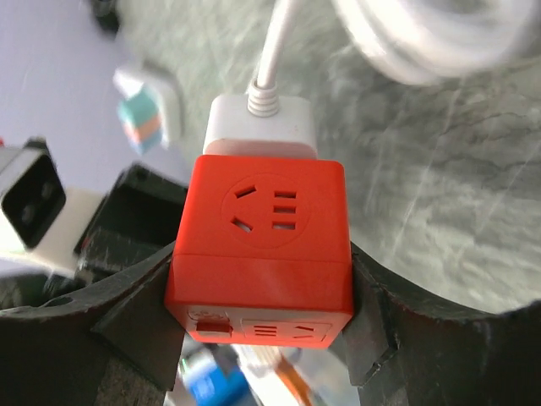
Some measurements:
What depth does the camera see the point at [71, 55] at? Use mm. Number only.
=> 582
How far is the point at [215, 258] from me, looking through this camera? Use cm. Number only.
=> 10.5
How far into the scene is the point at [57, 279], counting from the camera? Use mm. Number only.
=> 221
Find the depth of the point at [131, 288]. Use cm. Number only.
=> 8.7
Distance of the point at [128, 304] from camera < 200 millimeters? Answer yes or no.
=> Yes.
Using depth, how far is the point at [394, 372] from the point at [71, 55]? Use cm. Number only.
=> 70.6
